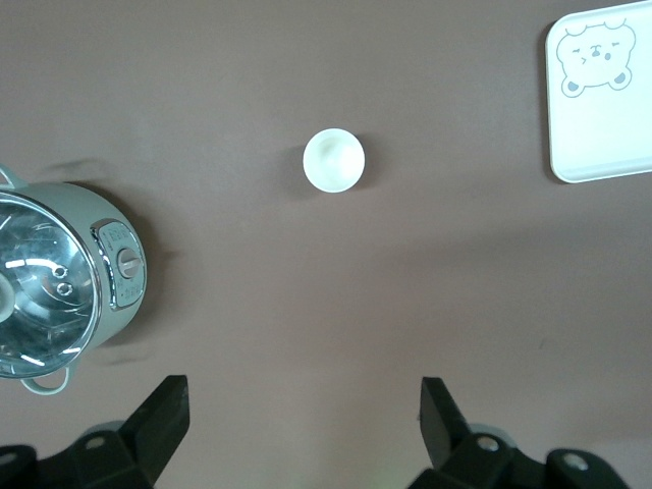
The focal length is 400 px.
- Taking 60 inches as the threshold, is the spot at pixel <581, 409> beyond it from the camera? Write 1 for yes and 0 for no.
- 0
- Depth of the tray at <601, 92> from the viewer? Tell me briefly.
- Roughly 21.1 inches from the viewpoint.
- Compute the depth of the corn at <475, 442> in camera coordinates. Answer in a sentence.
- I can't find the corn in this picture.
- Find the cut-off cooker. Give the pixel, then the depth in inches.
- <61, 285>, 21.7 inches
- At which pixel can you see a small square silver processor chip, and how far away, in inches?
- I can't find the small square silver processor chip in this picture.
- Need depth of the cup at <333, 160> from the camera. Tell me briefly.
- Approximately 20.6 inches.
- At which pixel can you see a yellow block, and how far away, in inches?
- I don't see the yellow block anywhere in the frame.
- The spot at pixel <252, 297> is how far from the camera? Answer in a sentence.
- The camera is 24.1 inches from the spot at pixel <252, 297>.
